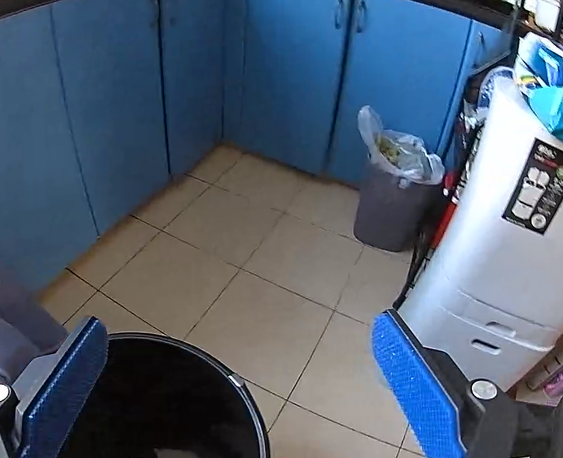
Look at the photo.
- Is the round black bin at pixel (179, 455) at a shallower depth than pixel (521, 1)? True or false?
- true
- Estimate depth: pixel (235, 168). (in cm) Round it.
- I'd say 143 cm.
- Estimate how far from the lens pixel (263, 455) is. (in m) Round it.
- The depth is 0.23 m.
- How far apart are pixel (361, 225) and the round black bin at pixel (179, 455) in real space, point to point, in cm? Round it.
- I'd say 93 cm.
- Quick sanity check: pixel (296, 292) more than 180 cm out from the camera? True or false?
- false
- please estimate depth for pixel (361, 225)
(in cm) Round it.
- Depth: 119 cm.
